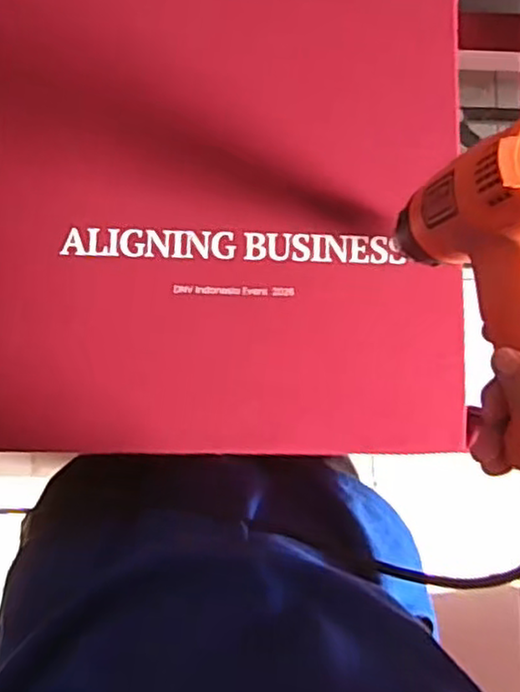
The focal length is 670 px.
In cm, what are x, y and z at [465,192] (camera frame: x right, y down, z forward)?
(11.7, -8.9, 37.8)

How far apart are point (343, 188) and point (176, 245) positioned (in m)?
0.158

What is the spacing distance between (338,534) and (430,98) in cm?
37.2

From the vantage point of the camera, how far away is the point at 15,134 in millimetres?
516

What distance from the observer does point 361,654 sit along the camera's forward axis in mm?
373

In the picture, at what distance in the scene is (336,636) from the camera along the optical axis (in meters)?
0.383

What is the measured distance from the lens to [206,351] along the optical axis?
1.847 feet

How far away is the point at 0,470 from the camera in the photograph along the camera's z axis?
147.8cm

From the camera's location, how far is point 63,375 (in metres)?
0.554

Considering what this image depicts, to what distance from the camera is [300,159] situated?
0.579m

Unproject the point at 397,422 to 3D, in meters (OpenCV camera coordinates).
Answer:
(0.111, 0.057, 0.574)

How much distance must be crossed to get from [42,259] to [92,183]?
3.01 inches

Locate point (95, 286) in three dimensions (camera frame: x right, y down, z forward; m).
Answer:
(-0.136, -0.051, 0.542)

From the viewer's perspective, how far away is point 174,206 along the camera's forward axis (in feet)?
1.875

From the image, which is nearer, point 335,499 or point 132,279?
point 132,279

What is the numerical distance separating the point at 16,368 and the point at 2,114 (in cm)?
20.9

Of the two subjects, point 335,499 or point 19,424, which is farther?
point 335,499

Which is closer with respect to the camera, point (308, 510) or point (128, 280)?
point (128, 280)

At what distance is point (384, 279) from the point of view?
0.565 meters

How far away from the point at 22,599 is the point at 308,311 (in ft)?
1.095

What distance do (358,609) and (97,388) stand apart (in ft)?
0.866
